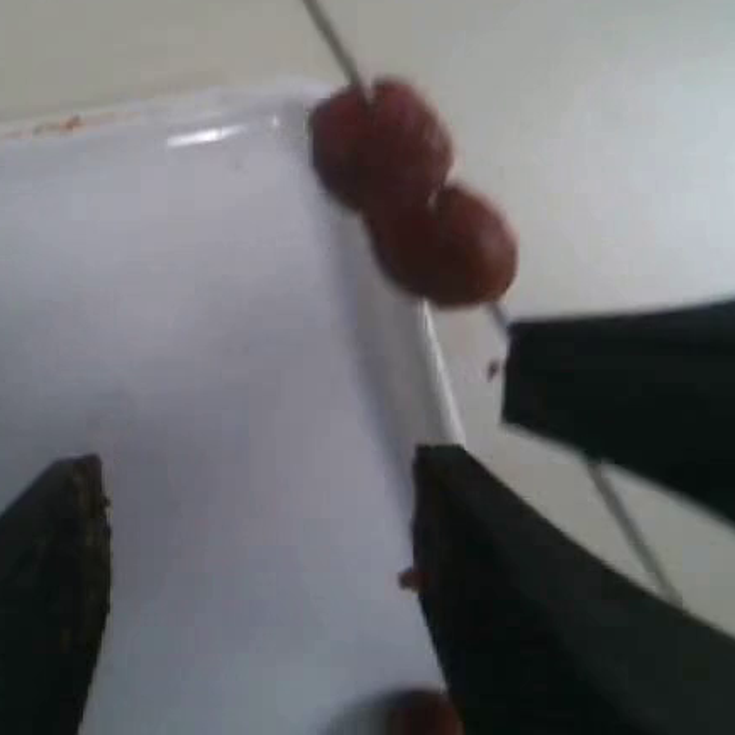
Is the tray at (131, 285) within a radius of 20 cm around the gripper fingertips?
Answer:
Yes.
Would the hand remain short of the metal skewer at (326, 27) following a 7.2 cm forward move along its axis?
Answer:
Yes.
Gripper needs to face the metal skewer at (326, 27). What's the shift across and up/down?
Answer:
Right: 2.2 cm; up: 5.8 cm.
